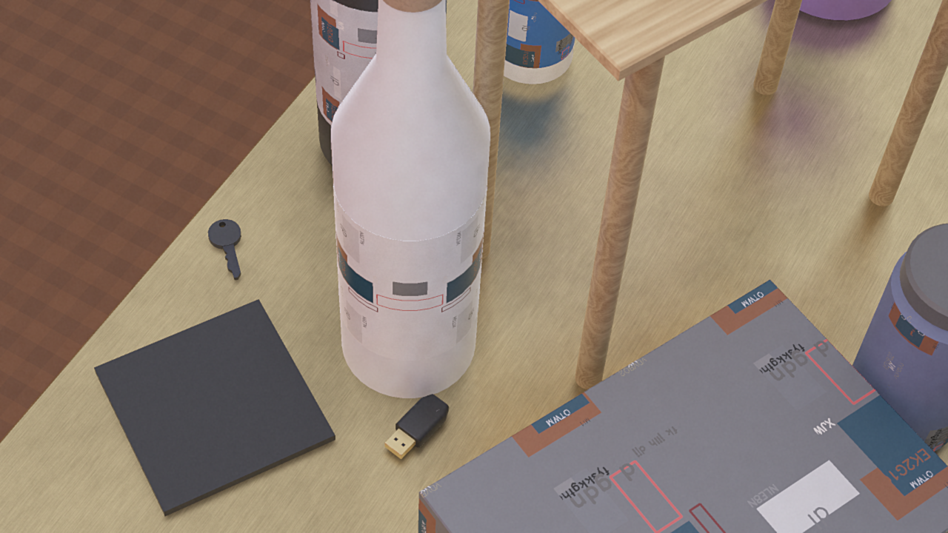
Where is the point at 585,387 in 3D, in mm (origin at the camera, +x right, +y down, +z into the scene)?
(62, 68, 934)

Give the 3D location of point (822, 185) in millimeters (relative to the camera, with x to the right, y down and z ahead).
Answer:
(214, -50, 1024)

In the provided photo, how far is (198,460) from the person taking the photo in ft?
2.935

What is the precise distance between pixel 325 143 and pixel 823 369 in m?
0.330

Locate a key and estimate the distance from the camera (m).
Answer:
(227, 242), 0.979 m

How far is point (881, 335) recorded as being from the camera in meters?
0.857

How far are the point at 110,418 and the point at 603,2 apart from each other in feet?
1.248

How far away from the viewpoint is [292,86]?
2119 millimetres

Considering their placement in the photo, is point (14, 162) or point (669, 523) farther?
point (14, 162)

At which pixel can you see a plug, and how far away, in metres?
(418, 425), 0.907 metres

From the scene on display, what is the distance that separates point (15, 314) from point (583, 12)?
134.4 cm

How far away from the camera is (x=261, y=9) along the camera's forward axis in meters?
2.192

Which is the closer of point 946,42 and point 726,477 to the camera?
point 726,477

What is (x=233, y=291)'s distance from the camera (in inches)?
37.94

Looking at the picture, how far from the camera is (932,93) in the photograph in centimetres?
93.2

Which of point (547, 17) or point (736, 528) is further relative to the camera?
point (547, 17)

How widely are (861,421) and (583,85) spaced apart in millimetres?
313

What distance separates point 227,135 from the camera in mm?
2070

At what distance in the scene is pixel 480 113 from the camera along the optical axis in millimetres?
789
